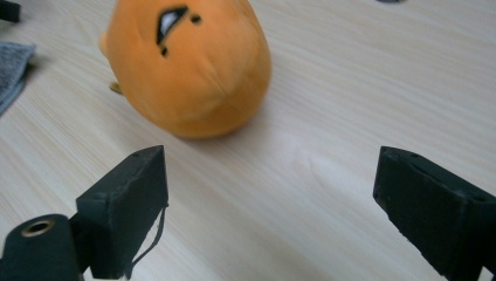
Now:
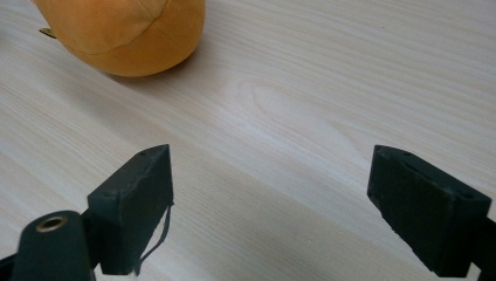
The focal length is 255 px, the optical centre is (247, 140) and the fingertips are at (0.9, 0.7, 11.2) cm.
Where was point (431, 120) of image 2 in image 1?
out of view
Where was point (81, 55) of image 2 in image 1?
[147, 117]
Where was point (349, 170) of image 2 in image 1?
out of view
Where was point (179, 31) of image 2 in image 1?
[246, 102]
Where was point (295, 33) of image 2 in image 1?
[354, 96]
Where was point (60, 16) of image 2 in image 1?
[134, 83]
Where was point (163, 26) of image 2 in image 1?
[233, 101]
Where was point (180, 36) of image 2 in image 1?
[246, 107]
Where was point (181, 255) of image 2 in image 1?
out of view
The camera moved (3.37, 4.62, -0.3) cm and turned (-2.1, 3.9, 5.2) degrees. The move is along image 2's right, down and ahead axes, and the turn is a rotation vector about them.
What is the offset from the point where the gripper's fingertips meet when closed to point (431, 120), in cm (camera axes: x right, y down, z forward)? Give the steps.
Match in image 1: out of view, so can't triangulate
Estimated depth ≈ 19.6 cm
Right of the camera ≈ 14.3 cm
Down from the camera ≈ -1.6 cm
Offset = (right, down, depth) − fingertips = (14.3, -1.6, 19.6) − (0.9, 0.7, 11.2) = (13.4, -2.3, 8.4) cm
Is that point where the fingertips would close? no
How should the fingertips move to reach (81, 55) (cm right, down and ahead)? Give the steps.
Match in image 1: (147, 117)
Lens distortion: small
Without the rotation = (147, 117) rotated by (2.1, -3.9, -5.2) degrees = (124, 117)
Shift in y = 117 − 55 = 62 px
Pixels from centre = 117 − 140 = -23 px
Depth = (focal length × move down − pixels from centre × move ahead) ÷ shift = (255 × 4.62 − (-23) × (-0.3)) ÷ 62 = (1178.1 − 6.9) ÷ 62 = 1171.2 ÷ 62 = 18.9 cm
Right of the camera ≈ -12.5 cm
Down from the camera ≈ -6.3 cm
Offset = (right, down, depth) − fingertips = (-12.5, -6.3, 18.9) − (0.9, 0.7, 11.2) = (-13.4, -7.0, 7.7) cm
Is that point where the fingertips would close? no
